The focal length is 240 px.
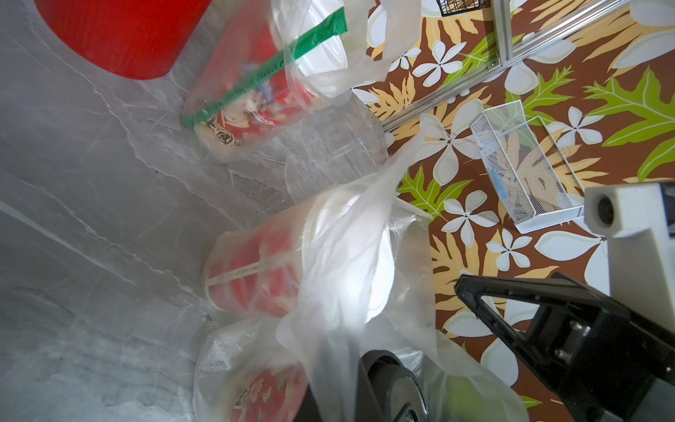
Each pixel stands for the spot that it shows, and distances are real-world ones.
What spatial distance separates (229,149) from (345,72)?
16.3 cm

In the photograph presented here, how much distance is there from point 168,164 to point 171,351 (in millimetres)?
171

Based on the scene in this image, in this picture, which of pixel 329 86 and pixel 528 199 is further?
pixel 528 199

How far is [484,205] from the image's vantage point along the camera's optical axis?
2.158 feet

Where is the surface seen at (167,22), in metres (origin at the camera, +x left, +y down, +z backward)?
(0.146, -0.151, -0.205)

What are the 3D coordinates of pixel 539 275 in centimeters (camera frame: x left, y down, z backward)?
(-47.9, 14.7, -55.6)

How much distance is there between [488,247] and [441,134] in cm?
36.1

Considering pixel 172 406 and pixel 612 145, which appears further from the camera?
pixel 612 145

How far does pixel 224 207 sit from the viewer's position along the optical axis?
11.33 inches

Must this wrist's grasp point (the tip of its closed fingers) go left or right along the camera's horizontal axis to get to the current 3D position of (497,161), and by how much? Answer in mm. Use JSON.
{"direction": "right", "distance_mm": 406}

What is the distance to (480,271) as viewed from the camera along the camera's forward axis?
2.085 ft

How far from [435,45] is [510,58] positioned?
0.760 ft

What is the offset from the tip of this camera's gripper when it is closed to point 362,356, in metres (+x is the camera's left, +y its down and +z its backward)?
(-0.018, 0.042, -0.063)

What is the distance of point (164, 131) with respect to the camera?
0.257m

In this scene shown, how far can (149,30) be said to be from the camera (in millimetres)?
206

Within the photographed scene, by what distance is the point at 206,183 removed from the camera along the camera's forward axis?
0.278 metres

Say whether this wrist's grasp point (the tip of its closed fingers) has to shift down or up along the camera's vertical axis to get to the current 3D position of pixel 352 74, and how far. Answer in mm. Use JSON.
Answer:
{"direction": "up", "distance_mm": 161}

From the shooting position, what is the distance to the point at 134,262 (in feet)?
0.680

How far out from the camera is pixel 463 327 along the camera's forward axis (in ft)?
2.082

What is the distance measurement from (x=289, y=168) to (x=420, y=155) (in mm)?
563

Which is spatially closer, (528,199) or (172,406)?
(172,406)

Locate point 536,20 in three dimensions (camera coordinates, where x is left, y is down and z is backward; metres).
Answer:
(-0.511, -0.449, -0.602)

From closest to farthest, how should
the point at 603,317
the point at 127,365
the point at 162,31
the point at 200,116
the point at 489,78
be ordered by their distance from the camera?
the point at 603,317, the point at 127,365, the point at 162,31, the point at 200,116, the point at 489,78

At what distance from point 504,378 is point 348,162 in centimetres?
60.5

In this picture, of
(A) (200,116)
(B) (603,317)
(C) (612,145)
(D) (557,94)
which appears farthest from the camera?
(D) (557,94)

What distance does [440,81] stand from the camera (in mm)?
751

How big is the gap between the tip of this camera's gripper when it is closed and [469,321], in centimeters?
67.9
